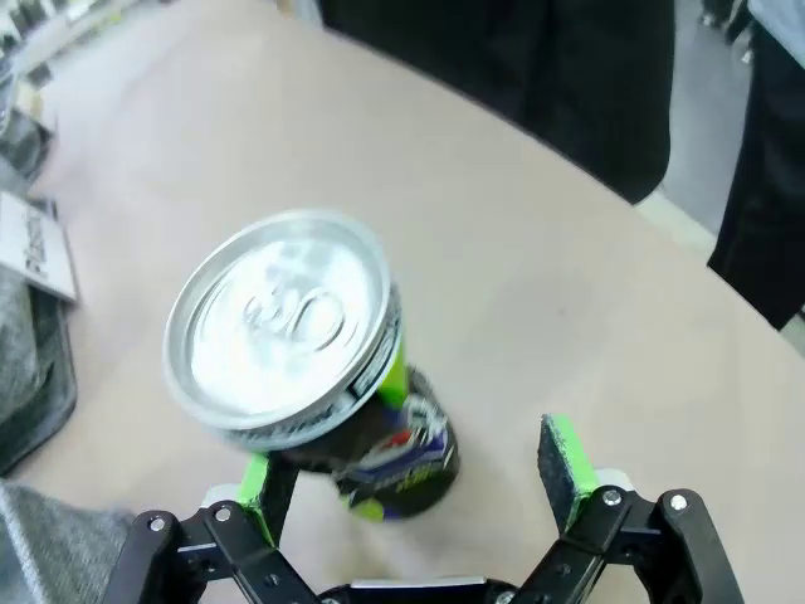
Input: Hey, how wide's the can at <283, 355>?
1) 3 cm 2) 5 cm
Output: 2
